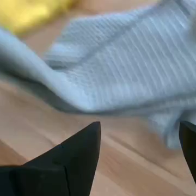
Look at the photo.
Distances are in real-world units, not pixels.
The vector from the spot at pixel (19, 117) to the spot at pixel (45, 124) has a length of forty-seven millimetres.
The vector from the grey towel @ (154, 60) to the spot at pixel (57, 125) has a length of one hundred fifty-five millimetres.
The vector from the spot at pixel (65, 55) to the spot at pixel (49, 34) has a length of fifty-one millimetres.
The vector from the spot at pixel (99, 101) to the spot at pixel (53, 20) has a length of one hundred forty-six millimetres.
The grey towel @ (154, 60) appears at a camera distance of one hundred ninety-eight millimetres.
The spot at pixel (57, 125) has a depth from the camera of two hundred fifty-two millimetres.
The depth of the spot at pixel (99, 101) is two hundred twenty-four millimetres.
